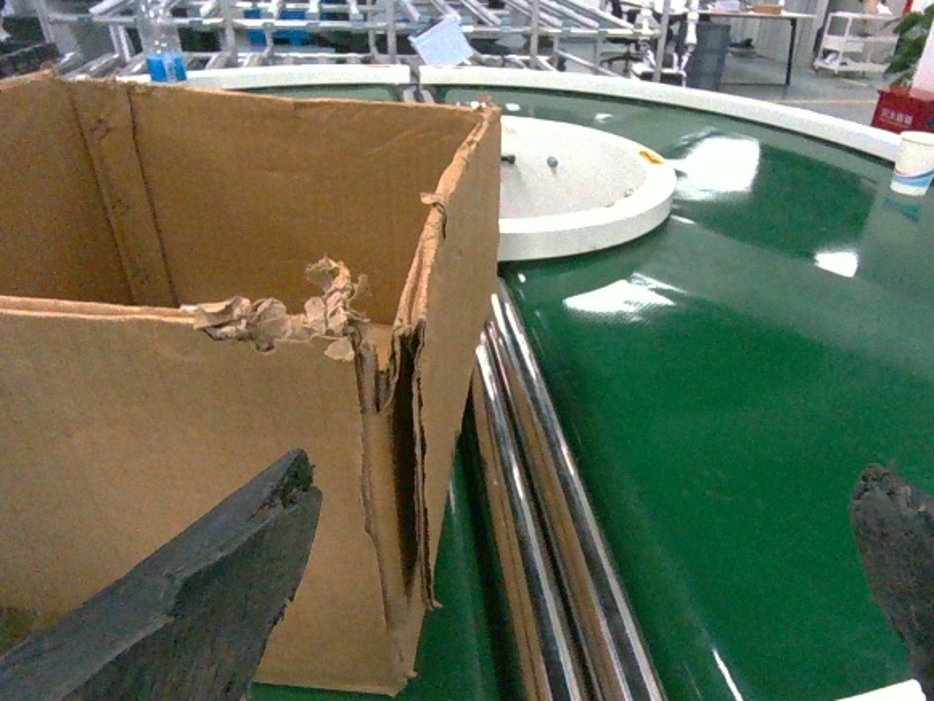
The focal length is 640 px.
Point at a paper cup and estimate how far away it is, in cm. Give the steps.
Location: (920, 159)
Edge pixels: (914, 195), (927, 132)
Size in the image = √((927 - 914)² + (195 - 132)²) = 64 px
True size ≈ 10.0 cm
Depth = focal length × true size / size in the image = 640 × 10.0 / 64 = 100.0 cm
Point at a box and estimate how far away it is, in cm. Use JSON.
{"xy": [209, 332], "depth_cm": 17.8}
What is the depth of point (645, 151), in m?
1.002
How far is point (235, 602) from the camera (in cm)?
7.8
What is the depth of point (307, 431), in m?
0.196
